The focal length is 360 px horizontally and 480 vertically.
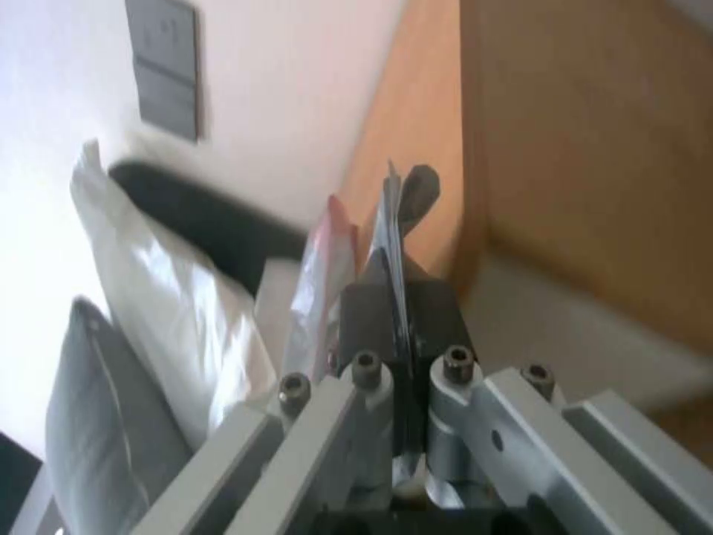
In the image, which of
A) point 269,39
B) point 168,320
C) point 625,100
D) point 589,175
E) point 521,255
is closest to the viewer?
point 521,255

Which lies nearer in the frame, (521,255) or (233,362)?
(521,255)

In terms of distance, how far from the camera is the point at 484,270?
0.497ft

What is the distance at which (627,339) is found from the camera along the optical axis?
177 millimetres

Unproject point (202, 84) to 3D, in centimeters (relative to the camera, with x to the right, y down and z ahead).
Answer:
(-22.5, -20.0, 51.8)

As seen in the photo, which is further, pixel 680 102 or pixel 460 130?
pixel 680 102

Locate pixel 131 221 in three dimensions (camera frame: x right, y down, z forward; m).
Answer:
(-0.387, -0.059, 0.610)

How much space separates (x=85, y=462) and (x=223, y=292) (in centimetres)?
26.8

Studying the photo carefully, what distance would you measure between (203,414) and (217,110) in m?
0.38

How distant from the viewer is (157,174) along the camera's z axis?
63.5cm

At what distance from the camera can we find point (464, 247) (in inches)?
5.73

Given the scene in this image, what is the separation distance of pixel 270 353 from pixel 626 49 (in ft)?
1.64

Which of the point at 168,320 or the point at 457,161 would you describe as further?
the point at 168,320

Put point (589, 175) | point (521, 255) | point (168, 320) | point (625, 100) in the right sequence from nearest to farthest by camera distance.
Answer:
1. point (521, 255)
2. point (589, 175)
3. point (625, 100)
4. point (168, 320)

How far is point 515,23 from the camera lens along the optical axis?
228mm

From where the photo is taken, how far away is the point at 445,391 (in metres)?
0.09

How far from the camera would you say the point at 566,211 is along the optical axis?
0.546 ft

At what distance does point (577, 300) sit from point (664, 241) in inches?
2.68

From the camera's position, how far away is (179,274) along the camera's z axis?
598 millimetres

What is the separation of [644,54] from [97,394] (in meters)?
0.74

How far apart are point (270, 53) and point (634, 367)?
1.525 feet

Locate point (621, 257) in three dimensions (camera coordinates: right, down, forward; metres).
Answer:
(0.125, -0.004, 0.168)

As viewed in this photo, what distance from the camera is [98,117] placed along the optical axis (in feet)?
1.90
